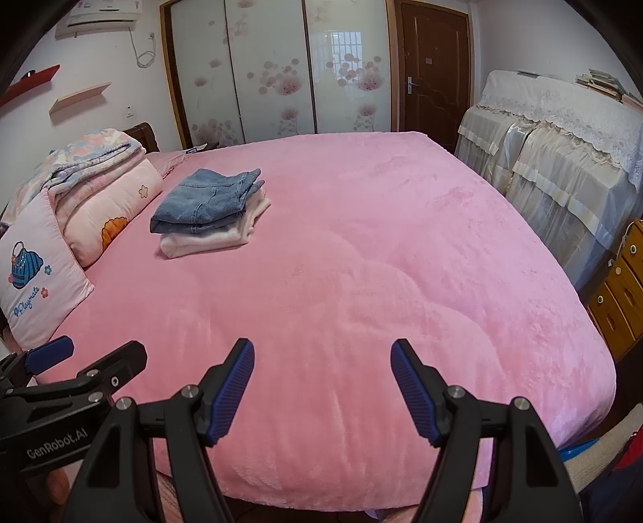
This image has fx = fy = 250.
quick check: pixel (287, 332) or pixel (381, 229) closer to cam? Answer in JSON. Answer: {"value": "pixel (287, 332)"}
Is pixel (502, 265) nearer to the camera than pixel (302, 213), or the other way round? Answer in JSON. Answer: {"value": "pixel (502, 265)"}
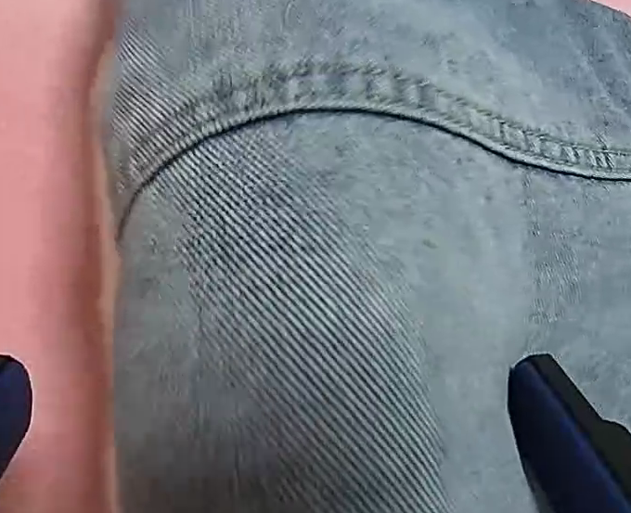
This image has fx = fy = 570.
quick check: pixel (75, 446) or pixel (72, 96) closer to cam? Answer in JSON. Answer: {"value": "pixel (75, 446)"}
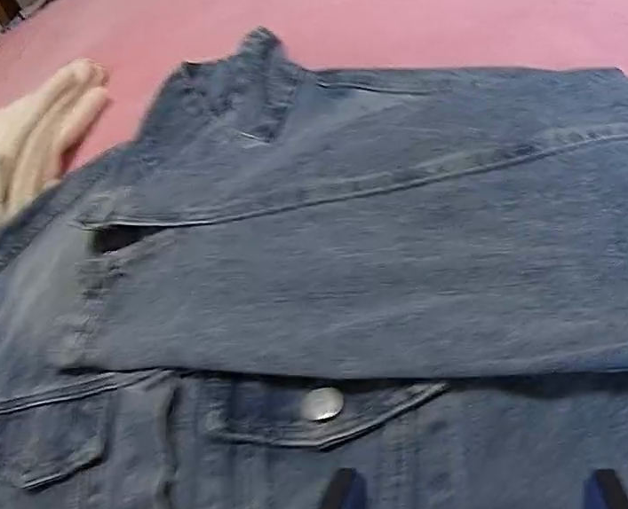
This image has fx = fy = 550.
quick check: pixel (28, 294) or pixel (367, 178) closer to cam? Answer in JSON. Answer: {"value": "pixel (367, 178)"}
